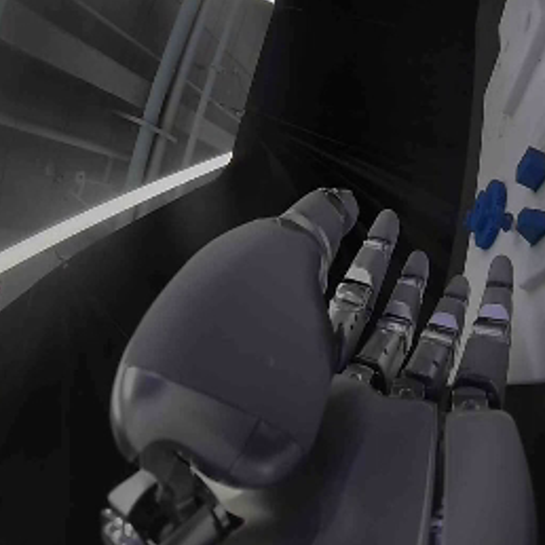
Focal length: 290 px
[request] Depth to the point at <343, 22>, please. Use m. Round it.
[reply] Approximately 1.18 metres
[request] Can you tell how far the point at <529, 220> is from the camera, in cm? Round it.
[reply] Approximately 12 centimetres
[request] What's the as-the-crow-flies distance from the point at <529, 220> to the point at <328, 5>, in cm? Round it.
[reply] Approximately 155 centimetres
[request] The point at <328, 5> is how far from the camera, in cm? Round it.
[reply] Approximately 120 centimetres
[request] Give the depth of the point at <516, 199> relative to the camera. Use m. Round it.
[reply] Approximately 0.17 metres
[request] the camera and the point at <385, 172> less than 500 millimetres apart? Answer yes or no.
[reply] No
